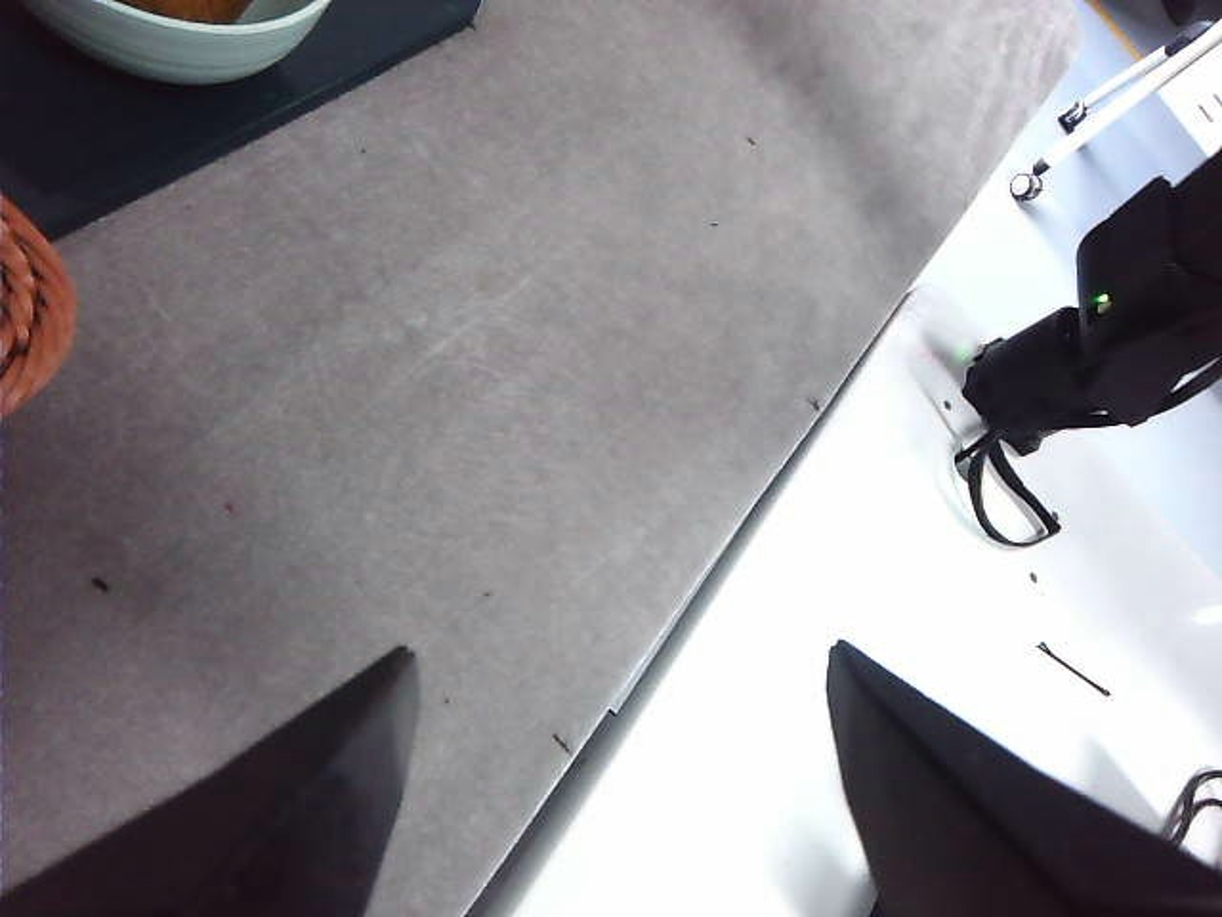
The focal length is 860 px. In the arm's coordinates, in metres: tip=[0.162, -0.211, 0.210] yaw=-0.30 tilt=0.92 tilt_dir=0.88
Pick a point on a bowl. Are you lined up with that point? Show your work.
Bowl: pixel (142, 42)
Spot straight below the gripper: (364, 802)
Gap right in the picture ≈ -0.111 m
Gap up in the picture ≈ 0.216 m
Picture right, in the arm's axes = (cos(yaw), sin(yaw)) = (cos(-0.30), sin(-0.30)) = (0.955, -0.296)
Picture up, in the arm's axes = (-sin(yaw), cos(yaw)) = (0.296, 0.955)
Move = gap right · picture right + gap up · picture up = -0.111 · (0.955, -0.296) + 0.216 · (0.296, 0.955) = (-0.042, 0.239) m
Target = tip + move = (0.162, -0.211) + (-0.042, 0.239) = (0.120, 0.028) m
Distance to move = √((-0.042)² + 0.239²) = 0.243 m
Lined up (within 0.02 m)? 0.243 ≥ 0.02, so no
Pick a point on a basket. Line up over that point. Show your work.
Basket: pixel (35, 287)
Spot straight below the gripper: (364, 802)
Gap right in the picture ≈ -0.112 m
Gap up in the picture ≈ 0.112 m
Picture right, in the arm's axes = (cos(yaw), sin(yaw)) = (cos(-0.30), sin(-0.30)) = (0.955, -0.296)
Picture up, in the arm's axes = (-sin(yaw), cos(yaw)) = (0.296, 0.955)
Move = gap right · picture right + gap up · picture up = -0.112 · (0.955, -0.296) + 0.112 · (0.296, 0.955) = (-0.074, 0.140) m
Target = tip + move = (0.162, -0.211) + (-0.074, 0.140) = (0.088, -0.071) m
Distance to move = √((-0.074)² + 0.140²) = 0.158 m
Lined up already (within 0.02 m)? 0.158 ≥ 0.02, so no
